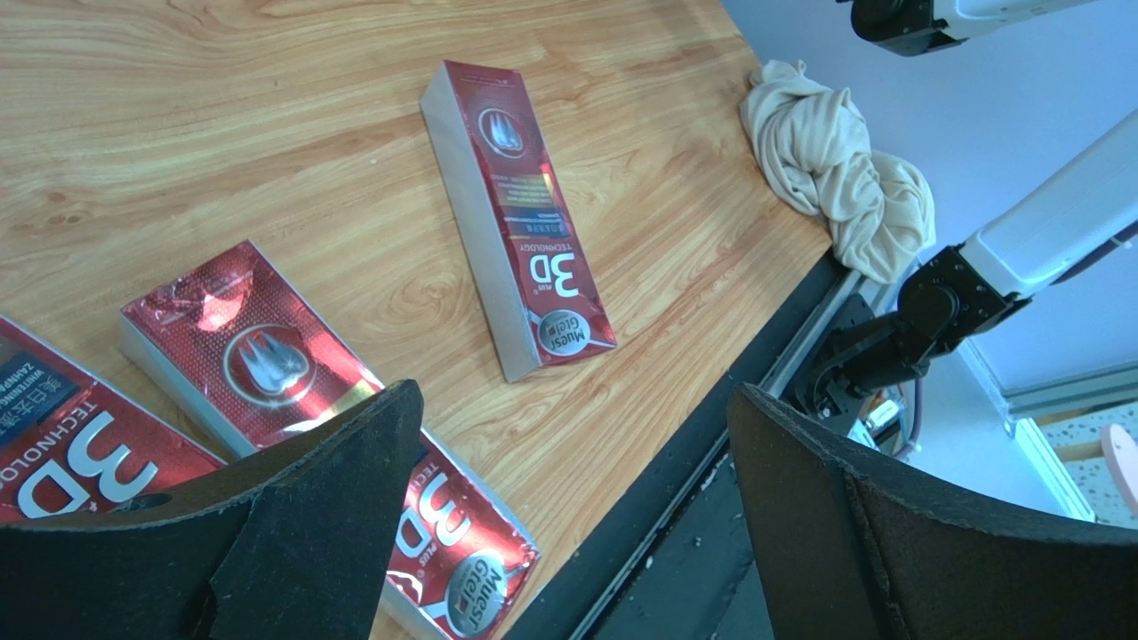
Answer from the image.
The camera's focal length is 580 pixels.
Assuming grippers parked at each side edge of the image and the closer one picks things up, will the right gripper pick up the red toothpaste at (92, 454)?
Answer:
no
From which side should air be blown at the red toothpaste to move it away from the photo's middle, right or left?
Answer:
right
